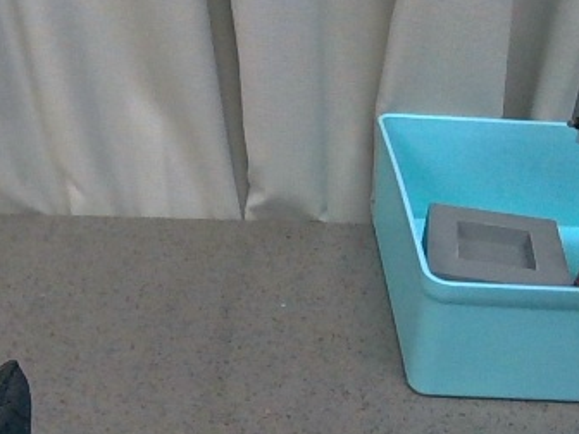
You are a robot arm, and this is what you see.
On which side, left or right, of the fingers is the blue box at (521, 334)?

right

